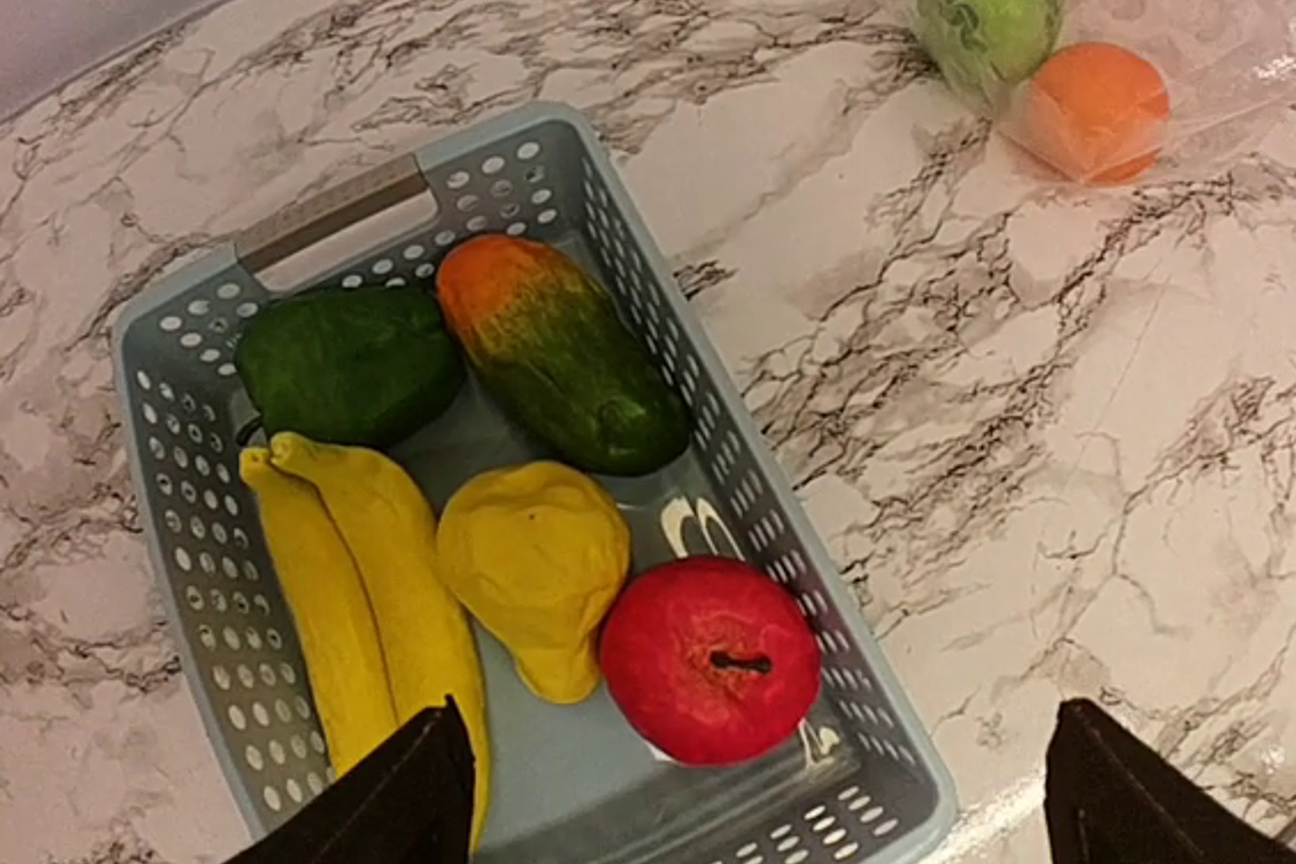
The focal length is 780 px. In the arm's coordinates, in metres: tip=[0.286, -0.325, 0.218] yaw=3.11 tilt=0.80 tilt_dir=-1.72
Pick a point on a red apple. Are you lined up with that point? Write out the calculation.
Red apple: at (713, 662)
Spot straight below the gripper: (705, 686)
Gap right in the image ≈ 0.003 m
Gap up in the image ≈ 0.007 m
Image right, in the arm's axes = (cos(yaw), sin(yaw)) = (cos(3.11), sin(3.11)) = (-1.000, 0.032)
Image up, in the arm's axes = (-sin(yaw), cos(yaw)) = (-0.032, -1.000)
Move = gap right × image right + gap up × image up = 0.003 × (-1.000, 0.032) + 0.007 × (-0.032, -1.000) = (-0.003, -0.007) m
Target = tip + move = (0.286, -0.325) + (-0.003, -0.007) = (0.283, -0.332) m
Length of the move = √((-0.003)² + (-0.007)²) = 0.008 m
Lined up (within 0.02 m)? 0.008 < 0.02, so yes
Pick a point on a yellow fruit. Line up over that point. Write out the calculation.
Yellow fruit: at (534, 536)
Spot straight below the gripper: (705, 686)
Gap right in the image ≈ -0.056 m
Gap up in the image ≈ 0.047 m
Image right, in the arm's axes = (cos(yaw), sin(yaw)) = (cos(3.11), sin(3.11)) = (-1.000, 0.032)
Image up, in the arm's axes = (-sin(yaw), cos(yaw)) = (-0.032, -1.000)
Move = gap right × image right + gap up × image up = -0.056 × (-1.000, 0.032) + 0.047 × (-0.032, -1.000) = (0.054, -0.049) m
Target = tip + move = (0.286, -0.325) + (0.054, -0.049) = (0.340, -0.374) m
Length of the move = √(0.054² + (-0.049)²) = 0.073 m
Lined up to begin with (within 0.02 m)? 0.073 ≥ 0.02, so no
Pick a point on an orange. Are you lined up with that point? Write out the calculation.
Orange: at (1094, 111)
Spot straight below the gripper: (705, 686)
Gap right in the image ≈ 0.183 m
Gap up in the image ≈ 0.240 m
Image right, in the arm's axes = (cos(yaw), sin(yaw)) = (cos(3.11), sin(3.11)) = (-1.000, 0.032)
Image up, in the arm's axes = (-sin(yaw), cos(yaw)) = (-0.032, -1.000)
Move = gap right × image right + gap up × image up = 0.183 × (-1.000, 0.032) + 0.240 × (-0.032, -1.000) = (-0.191, -0.234) m
Target = tip + move = (0.286, -0.325) + (-0.191, -0.234) = (0.095, -0.559) m
Length of the move = √((-0.191)² + (-0.234)²) = 0.302 m
Lined up (within 0.02 m)? 0.302 ≥ 0.02, so no
